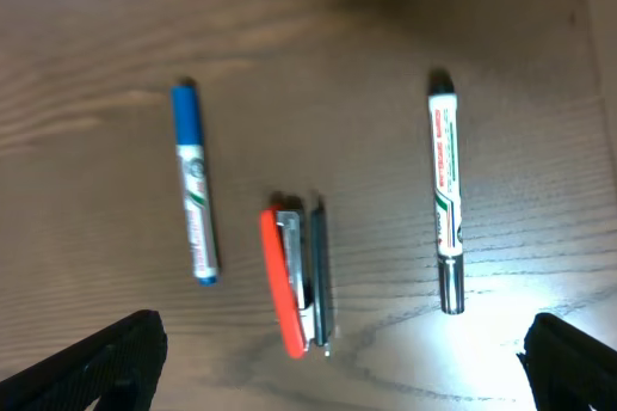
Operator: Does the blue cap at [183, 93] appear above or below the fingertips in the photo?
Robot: Above
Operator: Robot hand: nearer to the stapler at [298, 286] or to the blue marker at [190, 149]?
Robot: The stapler
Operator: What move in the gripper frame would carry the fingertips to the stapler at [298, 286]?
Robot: Left 27 millimeters, down 93 millimeters, forward 132 millimeters
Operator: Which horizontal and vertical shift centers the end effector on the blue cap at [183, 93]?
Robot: Left 104 millimeters, up 21 millimeters
